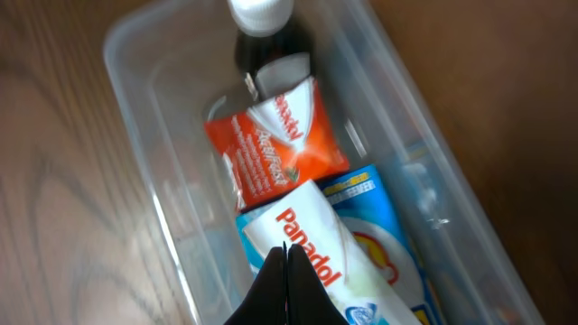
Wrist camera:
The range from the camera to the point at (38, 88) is 26 centimetres.
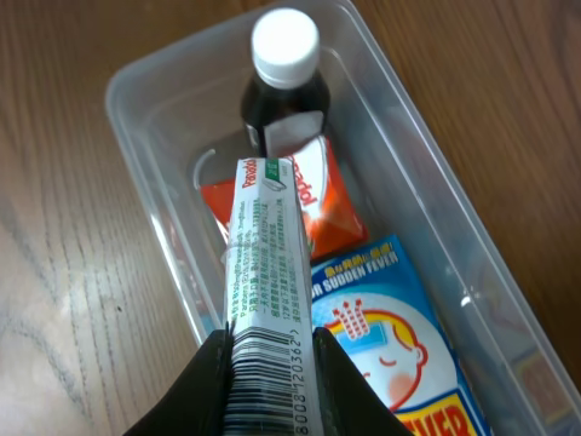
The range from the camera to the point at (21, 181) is 27 centimetres.
